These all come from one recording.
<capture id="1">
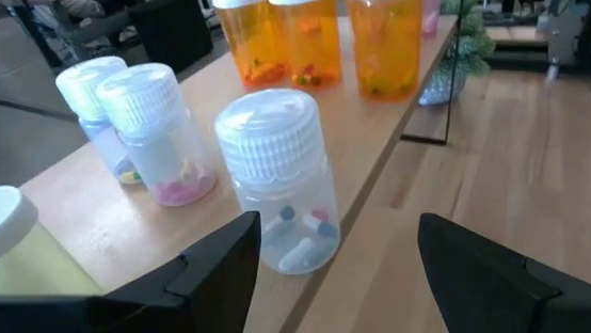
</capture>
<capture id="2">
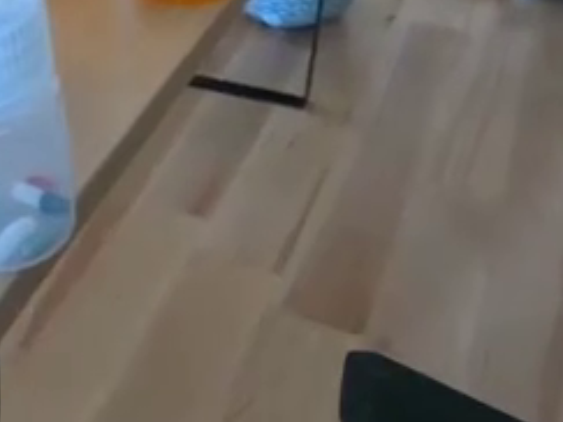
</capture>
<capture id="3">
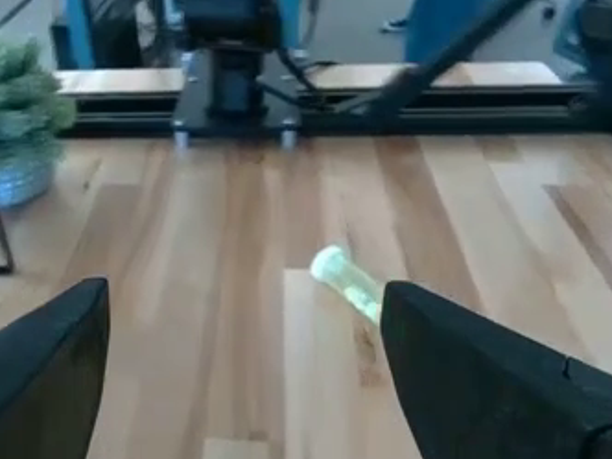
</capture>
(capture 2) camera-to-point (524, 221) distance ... 420 millimetres
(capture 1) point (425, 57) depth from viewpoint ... 258 millimetres
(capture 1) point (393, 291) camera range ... 271 millimetres
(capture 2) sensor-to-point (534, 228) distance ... 415 millimetres
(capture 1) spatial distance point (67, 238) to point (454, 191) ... 320 millimetres
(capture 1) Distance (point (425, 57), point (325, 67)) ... 80 millimetres
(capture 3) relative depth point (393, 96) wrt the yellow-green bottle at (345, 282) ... 167 millimetres
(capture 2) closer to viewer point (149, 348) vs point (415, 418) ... point (415, 418)
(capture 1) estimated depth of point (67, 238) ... 172 millimetres
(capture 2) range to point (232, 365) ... 332 millimetres
